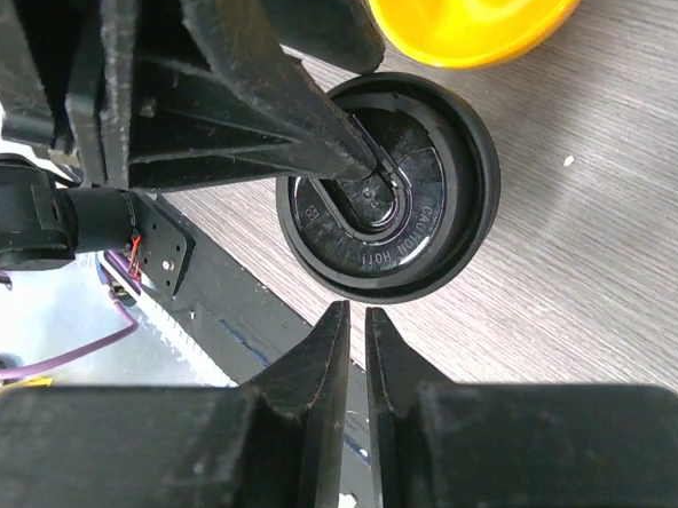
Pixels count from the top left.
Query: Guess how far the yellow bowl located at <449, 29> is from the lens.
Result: 23.0 cm.
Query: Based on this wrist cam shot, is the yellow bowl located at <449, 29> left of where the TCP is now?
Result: No.
